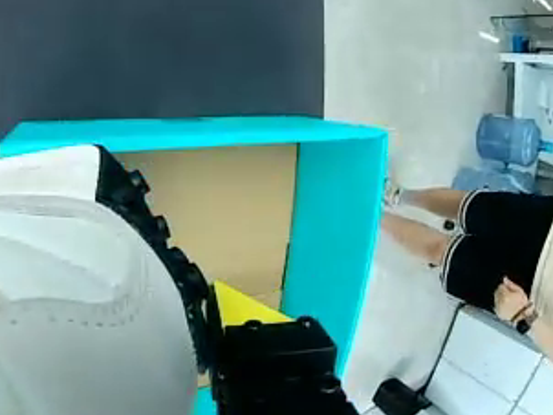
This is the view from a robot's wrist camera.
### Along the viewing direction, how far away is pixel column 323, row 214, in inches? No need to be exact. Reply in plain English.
The depth is 16 inches.

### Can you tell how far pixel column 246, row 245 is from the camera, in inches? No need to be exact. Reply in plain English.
17 inches from the camera.

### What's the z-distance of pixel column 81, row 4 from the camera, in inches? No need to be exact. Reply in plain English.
Maybe 11 inches.

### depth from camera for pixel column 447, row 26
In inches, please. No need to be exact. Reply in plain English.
67 inches or so.

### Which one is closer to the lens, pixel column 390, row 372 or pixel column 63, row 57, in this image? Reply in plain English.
Pixel column 63, row 57 is closer.

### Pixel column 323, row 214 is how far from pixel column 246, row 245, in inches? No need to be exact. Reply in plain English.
My estimate is 4 inches.

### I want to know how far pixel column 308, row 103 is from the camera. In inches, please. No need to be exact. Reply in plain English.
It's about 17 inches away.

